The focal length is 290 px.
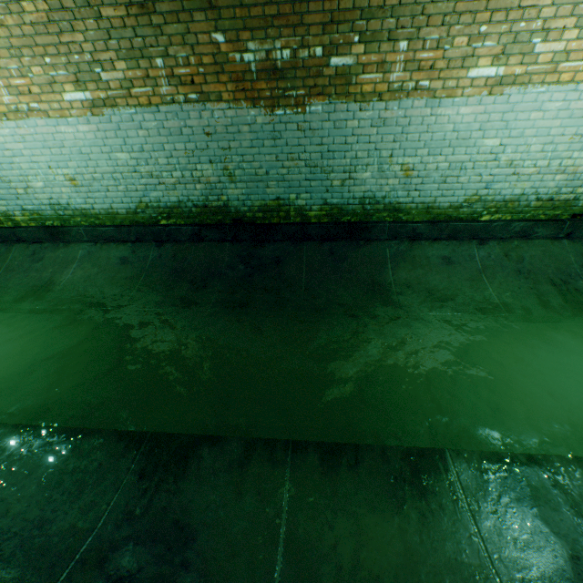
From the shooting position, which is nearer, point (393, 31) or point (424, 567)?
point (424, 567)

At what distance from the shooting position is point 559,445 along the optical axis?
244 centimetres

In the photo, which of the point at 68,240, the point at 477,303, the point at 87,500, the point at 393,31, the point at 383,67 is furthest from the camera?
the point at 68,240

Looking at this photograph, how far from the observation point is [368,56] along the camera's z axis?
330cm

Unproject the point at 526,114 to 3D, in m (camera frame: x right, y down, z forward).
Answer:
(2.84, -2.14, 3.53)

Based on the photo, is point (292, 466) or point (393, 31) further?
point (393, 31)

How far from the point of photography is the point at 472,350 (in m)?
3.29

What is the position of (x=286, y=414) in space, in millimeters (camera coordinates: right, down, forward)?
(-48, 1171, 2787)

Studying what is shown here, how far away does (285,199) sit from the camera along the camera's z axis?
14.5 feet

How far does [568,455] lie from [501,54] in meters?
4.02

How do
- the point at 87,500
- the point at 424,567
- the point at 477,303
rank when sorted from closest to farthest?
the point at 424,567 < the point at 87,500 < the point at 477,303

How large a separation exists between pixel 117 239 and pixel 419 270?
4.88 m

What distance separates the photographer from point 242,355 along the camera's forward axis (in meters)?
3.40

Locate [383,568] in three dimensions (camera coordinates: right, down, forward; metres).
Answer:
(0.54, 1.64, 1.72)

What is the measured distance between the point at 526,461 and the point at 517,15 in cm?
423

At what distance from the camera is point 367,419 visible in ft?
8.87

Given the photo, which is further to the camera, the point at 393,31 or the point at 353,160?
the point at 353,160

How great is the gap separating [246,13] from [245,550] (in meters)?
4.79

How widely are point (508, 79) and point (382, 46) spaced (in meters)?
1.51

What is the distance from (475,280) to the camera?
4.04 meters

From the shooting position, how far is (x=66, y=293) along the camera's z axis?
435cm

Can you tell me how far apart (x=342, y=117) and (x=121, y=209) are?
3.67 meters

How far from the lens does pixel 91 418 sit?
2850mm
